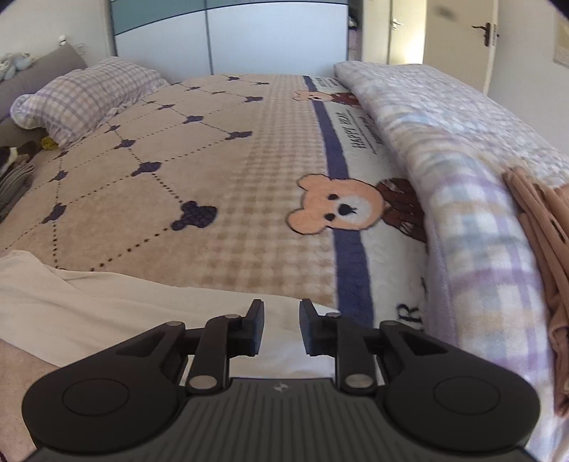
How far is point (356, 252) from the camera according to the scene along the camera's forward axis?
27.9 centimetres

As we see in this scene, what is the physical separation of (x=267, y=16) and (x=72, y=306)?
1.761 metres

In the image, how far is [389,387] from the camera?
0.168 feet

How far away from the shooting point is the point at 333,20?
119.0 cm

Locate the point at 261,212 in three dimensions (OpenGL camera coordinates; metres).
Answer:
(-0.025, 0.037, -0.338)

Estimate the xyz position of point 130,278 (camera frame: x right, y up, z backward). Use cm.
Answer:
(-16.9, -4.2, -26.2)

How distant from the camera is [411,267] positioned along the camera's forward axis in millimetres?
257

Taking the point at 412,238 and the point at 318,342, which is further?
the point at 412,238

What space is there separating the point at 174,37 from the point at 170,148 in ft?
4.756

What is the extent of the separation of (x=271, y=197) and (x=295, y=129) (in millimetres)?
271

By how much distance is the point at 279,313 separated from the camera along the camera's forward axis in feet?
0.766

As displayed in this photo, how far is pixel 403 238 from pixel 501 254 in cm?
13.8

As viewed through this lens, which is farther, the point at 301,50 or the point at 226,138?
the point at 301,50

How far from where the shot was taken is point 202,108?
2.398 ft

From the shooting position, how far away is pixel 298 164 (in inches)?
16.79

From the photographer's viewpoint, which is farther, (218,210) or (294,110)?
(294,110)

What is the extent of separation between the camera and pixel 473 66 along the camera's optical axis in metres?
1.164
